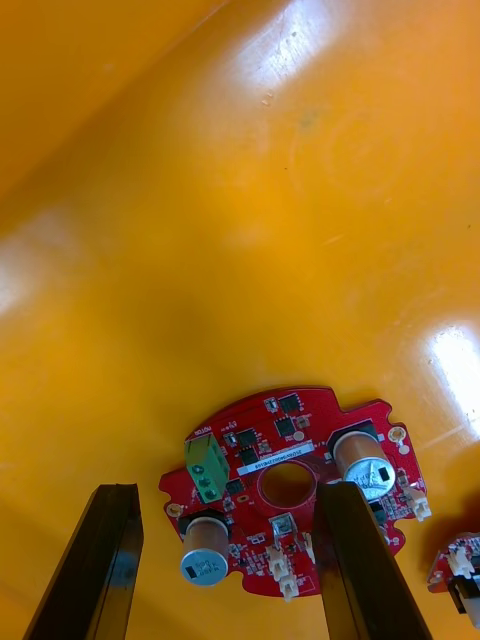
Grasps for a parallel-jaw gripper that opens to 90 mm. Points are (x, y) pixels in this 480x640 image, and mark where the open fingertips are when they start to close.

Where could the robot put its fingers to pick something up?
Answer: [[169, 479], [249, 439]]

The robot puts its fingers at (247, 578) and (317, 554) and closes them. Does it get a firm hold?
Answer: Yes

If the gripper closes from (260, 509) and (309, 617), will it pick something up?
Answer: Yes

